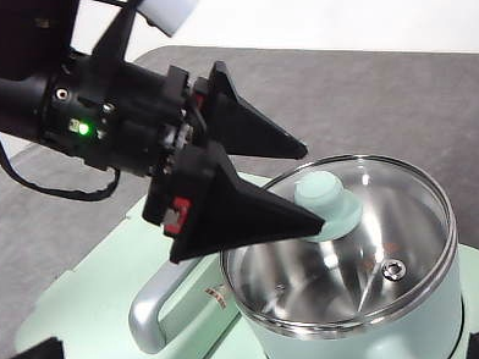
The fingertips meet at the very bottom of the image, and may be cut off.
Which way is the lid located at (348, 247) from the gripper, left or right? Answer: Right!
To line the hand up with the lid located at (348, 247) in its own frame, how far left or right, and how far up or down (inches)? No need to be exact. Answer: Right by 2 inches / down by 3 inches.
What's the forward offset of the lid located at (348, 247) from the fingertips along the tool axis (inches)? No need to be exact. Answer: Approx. 8 inches.
